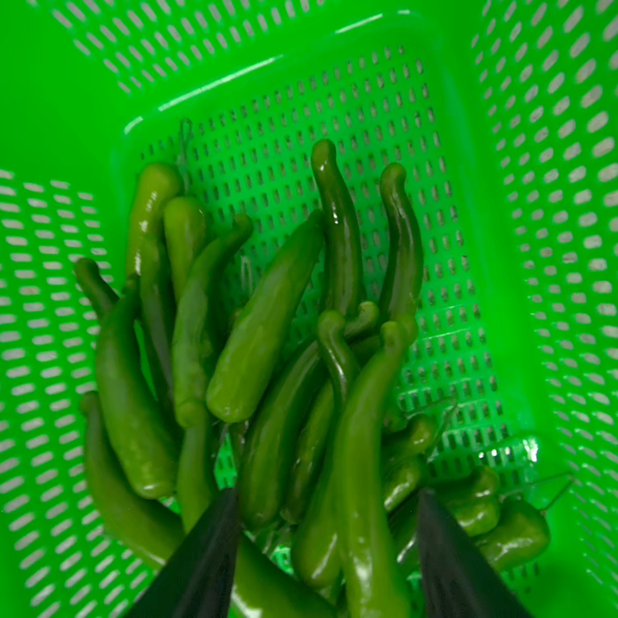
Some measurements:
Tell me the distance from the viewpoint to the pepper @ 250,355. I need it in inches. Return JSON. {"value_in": 5.3}
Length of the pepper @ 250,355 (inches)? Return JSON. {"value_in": 3.6}
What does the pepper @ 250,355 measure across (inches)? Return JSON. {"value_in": 0.7}
